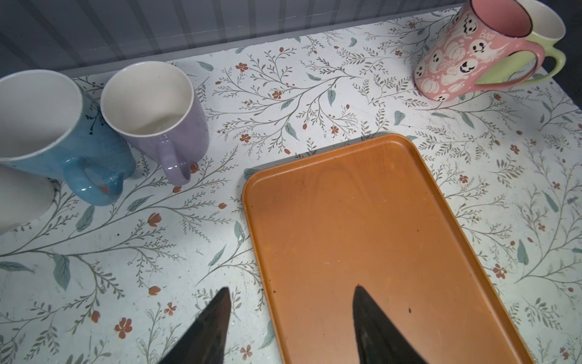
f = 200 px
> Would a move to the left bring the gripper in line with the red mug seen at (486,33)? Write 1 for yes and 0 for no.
0
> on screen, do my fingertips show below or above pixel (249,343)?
above
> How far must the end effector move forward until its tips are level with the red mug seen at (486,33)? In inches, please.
9.7 in
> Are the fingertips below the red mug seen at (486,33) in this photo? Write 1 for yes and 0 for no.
1
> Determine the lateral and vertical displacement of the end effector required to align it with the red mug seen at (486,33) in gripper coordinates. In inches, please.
9.9 in to the right / 5.1 in up
